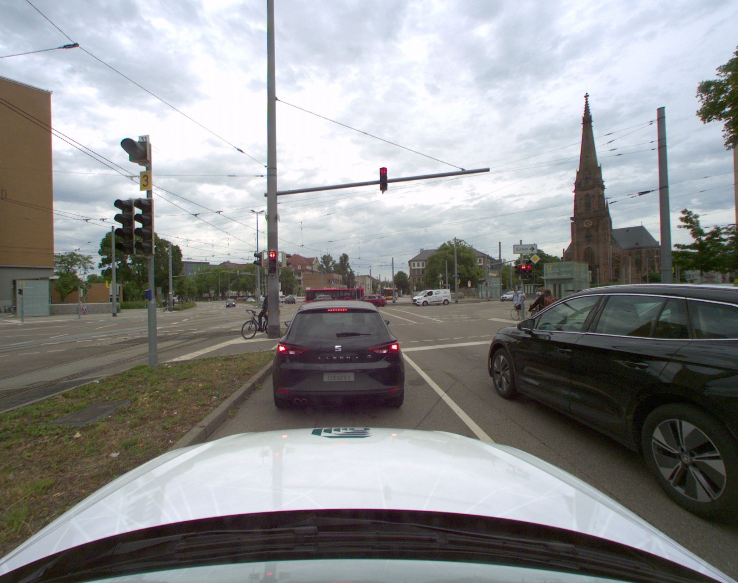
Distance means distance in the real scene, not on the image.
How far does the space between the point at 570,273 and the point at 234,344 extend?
35.4 m

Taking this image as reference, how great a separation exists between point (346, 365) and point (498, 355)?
8.35 feet

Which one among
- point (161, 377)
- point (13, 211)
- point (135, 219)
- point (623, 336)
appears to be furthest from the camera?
point (13, 211)

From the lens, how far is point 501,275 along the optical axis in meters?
57.0

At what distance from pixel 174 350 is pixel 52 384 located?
14.1 feet

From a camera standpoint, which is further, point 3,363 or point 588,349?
point 3,363

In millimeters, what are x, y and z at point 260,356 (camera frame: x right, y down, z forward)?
(-2567, 1503, 8093)

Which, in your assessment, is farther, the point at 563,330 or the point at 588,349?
the point at 563,330

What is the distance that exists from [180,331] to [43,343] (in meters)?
5.35

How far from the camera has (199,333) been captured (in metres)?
15.8

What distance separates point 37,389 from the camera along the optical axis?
5909 mm

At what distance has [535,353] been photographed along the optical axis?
4589 millimetres

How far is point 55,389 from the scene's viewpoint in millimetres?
5950

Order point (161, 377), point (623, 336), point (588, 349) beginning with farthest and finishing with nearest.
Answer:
1. point (161, 377)
2. point (588, 349)
3. point (623, 336)

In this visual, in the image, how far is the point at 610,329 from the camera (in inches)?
148

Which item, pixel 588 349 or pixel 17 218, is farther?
pixel 17 218

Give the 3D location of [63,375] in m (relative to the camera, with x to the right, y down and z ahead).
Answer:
(-6.50, 1.77, 6.96)

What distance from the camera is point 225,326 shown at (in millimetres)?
19561

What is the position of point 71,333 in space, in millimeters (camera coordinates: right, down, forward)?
(-15748, 2159, 17369)

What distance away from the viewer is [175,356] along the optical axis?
9.05 m

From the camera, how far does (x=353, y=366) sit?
4.19 metres

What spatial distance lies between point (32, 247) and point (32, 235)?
1.92 metres

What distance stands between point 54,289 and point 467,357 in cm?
7435
